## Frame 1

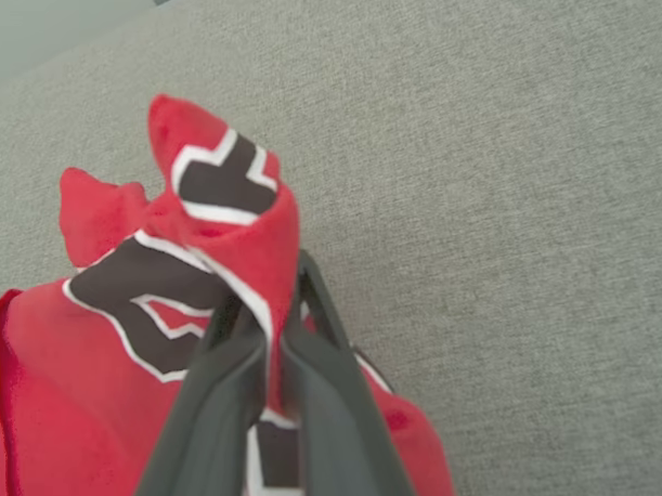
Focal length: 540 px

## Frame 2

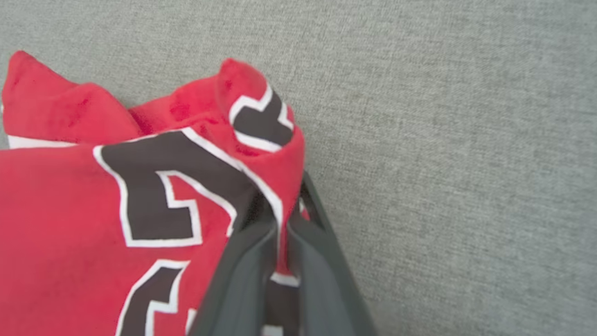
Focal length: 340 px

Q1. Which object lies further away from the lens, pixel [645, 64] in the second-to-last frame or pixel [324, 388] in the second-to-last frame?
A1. pixel [645, 64] in the second-to-last frame

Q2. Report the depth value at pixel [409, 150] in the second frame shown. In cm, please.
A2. 13.8 cm

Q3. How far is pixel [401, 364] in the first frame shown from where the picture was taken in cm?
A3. 19.4 cm

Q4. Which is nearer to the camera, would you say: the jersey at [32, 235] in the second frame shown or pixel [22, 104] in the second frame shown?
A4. the jersey at [32, 235] in the second frame shown

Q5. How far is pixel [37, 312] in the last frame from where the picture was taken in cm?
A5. 12.9 cm

